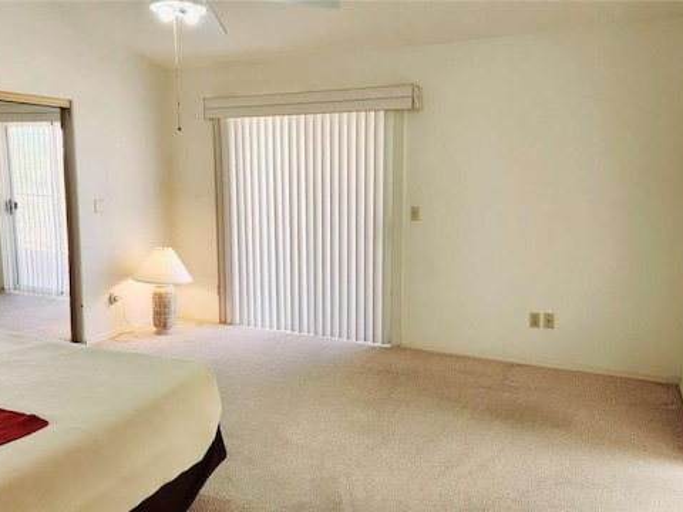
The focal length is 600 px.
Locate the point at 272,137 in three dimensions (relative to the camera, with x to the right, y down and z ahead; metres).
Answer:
(-0.54, -0.93, 4.67)

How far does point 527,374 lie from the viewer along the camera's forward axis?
154 inches

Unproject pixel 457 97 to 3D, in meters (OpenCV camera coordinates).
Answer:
(0.77, -1.06, 4.09)

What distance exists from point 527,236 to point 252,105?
7.28ft

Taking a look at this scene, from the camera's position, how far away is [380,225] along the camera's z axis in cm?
441

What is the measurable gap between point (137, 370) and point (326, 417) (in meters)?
1.27

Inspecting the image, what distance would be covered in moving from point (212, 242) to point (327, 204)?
1155 mm

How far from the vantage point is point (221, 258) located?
503 centimetres

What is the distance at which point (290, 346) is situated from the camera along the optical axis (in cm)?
447

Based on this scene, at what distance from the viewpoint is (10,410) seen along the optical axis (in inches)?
73.1

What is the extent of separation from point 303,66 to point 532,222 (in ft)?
6.58

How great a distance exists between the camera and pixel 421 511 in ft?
7.72

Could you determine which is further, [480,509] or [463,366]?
[463,366]

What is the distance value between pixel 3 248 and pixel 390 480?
296 cm

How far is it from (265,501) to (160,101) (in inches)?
143

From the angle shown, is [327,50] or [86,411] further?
[327,50]

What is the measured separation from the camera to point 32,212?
4.05m

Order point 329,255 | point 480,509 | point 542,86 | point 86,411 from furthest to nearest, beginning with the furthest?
point 329,255
point 542,86
point 480,509
point 86,411

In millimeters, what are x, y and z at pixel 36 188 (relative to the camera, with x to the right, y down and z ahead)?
(-2111, -468, 4058)

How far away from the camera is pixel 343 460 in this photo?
2753 mm

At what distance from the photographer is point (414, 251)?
4.36 metres

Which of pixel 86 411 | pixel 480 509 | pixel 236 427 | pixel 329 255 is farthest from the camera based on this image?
pixel 329 255

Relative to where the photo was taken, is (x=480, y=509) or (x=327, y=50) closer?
(x=480, y=509)
